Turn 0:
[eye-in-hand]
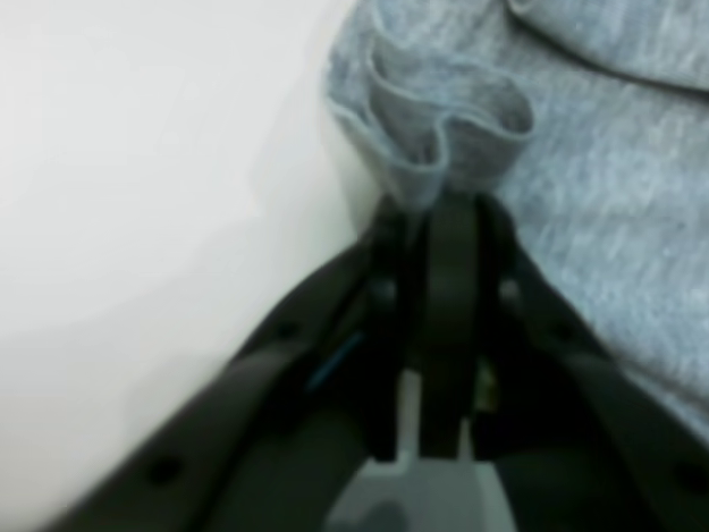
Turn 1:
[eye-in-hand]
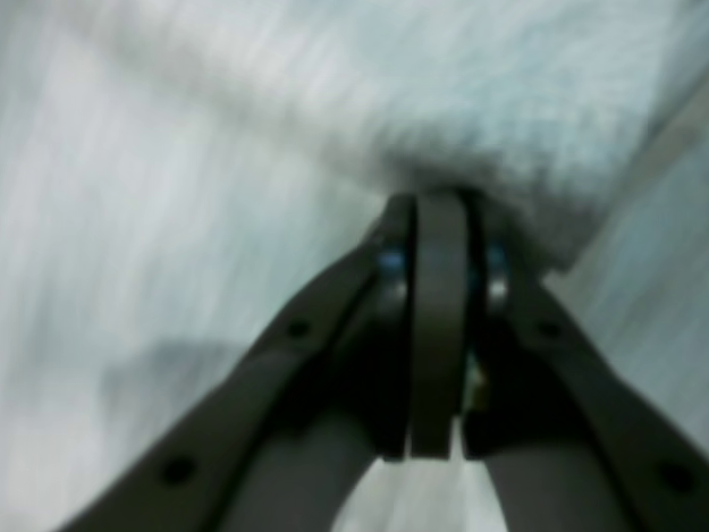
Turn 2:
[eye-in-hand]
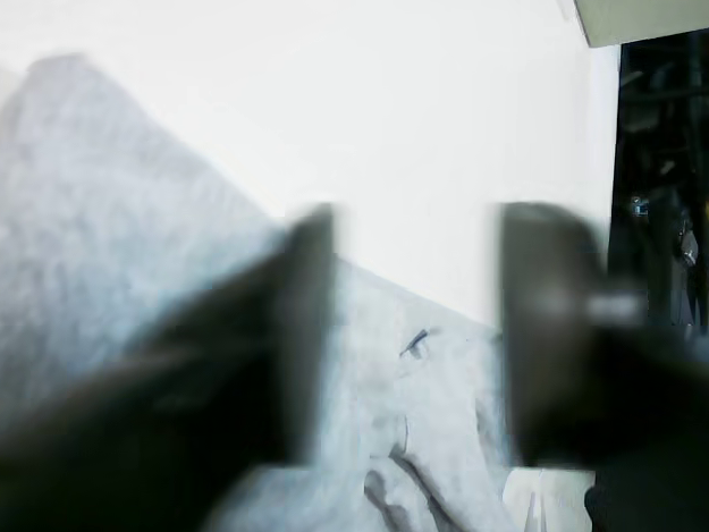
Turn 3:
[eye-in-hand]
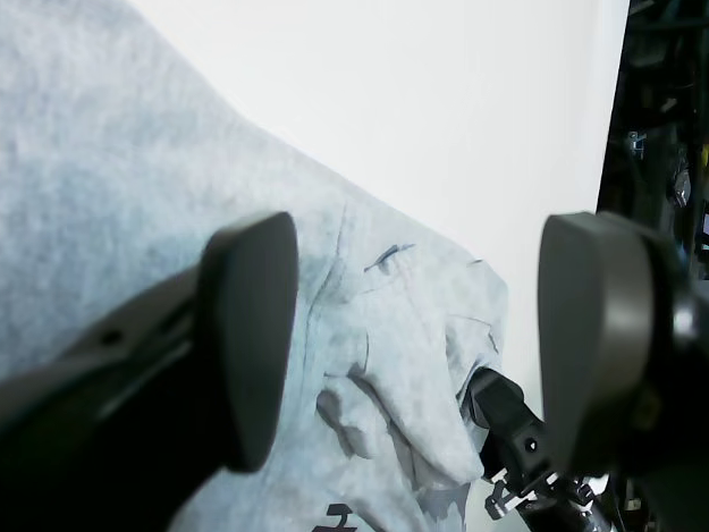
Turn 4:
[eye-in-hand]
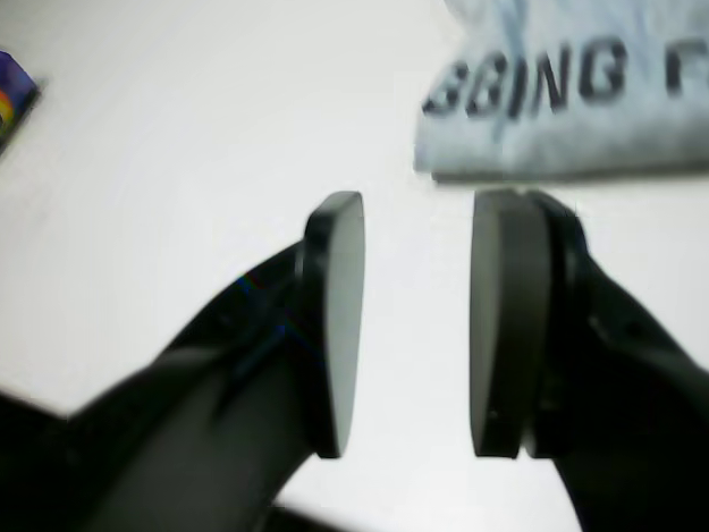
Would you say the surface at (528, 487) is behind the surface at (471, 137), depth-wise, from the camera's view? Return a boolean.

false

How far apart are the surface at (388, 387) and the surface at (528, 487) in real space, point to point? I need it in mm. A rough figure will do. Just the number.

83

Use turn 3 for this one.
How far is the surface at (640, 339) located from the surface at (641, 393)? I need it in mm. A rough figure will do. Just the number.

8

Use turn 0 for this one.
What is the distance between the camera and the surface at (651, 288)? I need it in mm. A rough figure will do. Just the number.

163

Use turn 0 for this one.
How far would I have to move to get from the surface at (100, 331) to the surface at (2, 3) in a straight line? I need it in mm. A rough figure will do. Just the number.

66

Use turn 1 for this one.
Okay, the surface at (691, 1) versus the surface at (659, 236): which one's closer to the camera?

surface at (691, 1)

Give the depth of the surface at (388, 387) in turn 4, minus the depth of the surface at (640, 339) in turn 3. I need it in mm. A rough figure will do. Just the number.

213

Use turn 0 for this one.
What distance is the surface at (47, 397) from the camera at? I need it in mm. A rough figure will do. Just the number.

143

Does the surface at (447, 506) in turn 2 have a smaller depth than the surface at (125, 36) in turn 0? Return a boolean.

false

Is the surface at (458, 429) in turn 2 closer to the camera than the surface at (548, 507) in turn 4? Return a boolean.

false

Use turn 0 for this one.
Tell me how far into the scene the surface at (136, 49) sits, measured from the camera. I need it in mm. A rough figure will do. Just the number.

130

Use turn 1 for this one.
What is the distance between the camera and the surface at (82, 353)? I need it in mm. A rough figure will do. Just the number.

160

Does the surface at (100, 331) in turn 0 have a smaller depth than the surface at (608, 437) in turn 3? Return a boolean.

false

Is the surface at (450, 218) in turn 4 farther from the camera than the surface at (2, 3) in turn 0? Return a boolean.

true

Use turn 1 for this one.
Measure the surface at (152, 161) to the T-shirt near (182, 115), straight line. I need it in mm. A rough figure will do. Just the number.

13

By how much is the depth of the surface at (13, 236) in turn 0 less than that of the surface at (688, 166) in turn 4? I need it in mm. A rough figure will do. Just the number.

134

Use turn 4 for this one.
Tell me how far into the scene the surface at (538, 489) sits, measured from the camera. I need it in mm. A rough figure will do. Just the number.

228

